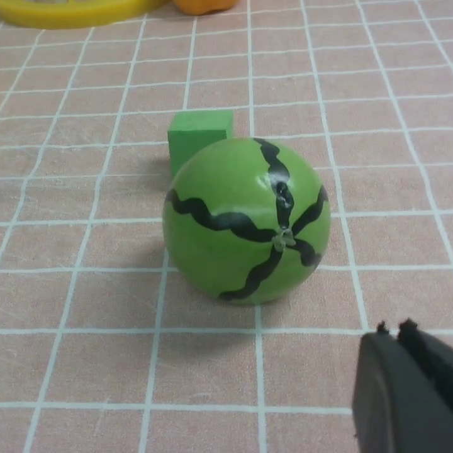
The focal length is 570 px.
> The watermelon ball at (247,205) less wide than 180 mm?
yep
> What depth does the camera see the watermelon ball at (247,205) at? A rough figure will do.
approx. 23 cm
